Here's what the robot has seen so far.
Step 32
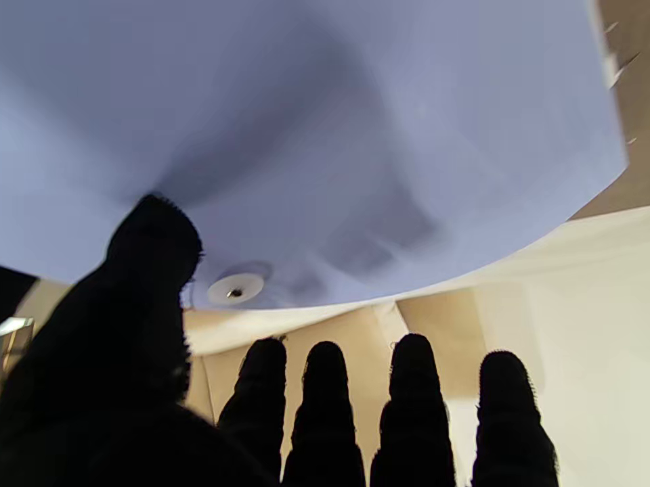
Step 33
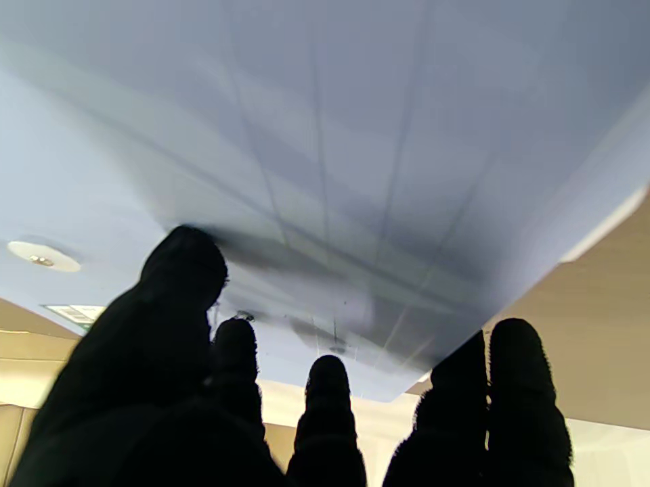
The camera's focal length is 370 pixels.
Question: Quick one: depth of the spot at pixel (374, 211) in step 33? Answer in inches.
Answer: 3.5 in

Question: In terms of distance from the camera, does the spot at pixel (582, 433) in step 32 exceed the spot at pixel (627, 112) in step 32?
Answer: Yes

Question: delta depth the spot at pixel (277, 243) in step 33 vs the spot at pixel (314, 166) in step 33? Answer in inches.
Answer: 1.2 in

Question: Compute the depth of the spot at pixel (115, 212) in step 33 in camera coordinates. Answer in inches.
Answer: 4.7 in

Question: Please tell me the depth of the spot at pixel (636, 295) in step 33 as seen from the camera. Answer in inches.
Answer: 5.1 in

